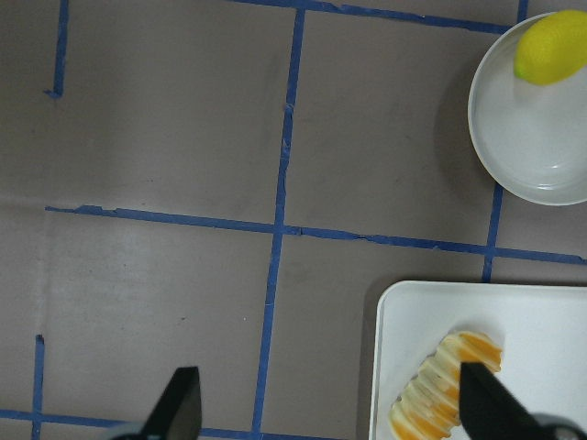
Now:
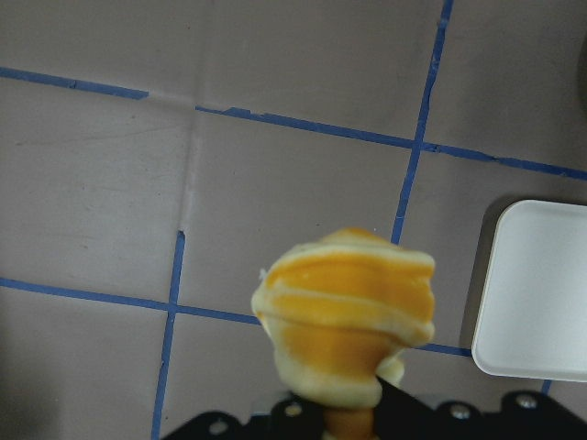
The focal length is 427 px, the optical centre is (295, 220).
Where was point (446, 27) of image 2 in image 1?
[292, 112]
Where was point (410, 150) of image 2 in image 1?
[271, 235]
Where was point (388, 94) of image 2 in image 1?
[242, 181]
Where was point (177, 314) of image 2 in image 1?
[43, 424]
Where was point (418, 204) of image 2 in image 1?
[287, 290]
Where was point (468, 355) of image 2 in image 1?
out of view
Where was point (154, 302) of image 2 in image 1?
[17, 413]
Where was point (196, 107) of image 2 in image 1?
[46, 208]
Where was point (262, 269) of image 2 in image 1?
[129, 370]
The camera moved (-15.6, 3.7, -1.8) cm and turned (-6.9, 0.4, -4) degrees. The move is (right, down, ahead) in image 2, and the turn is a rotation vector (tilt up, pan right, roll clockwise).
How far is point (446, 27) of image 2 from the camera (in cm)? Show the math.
In image 1: (292, 112)
Lens distortion: small
Without the rotation = (292, 112) rotated by (6.9, -0.4, 4) degrees = (299, 55)
Disparity in x = 299 - 446 = -147 px
Pixels from centre = 299 - 295 = 4 px
Depth = (focal length * move right - pixels from centre * move ahead) / disparity = (427 * (-15.6) - 4 * (-1.8)) / (-147) = (-6661.2 - (-7.2)) / (-147) = -6654 / (-147) = 45.3 cm
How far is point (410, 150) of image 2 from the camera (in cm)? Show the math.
In image 1: (271, 235)
Lens distortion: small
Without the rotation = (271, 235) rotated by (6.9, -0.4, 4) degrees = (269, 182)
Disparity in x = 269 - 410 = -141 px
Pixels from centre = 269 - 295 = -26 px
Depth = (focal length * move right - pixels from centre * move ahead) / disparity = (427 * (-15.6) - (-26) * (-1.8)) / (-141) = (-6661.2 - 46.8) / (-141) = -6708 / (-141) = 47.6 cm
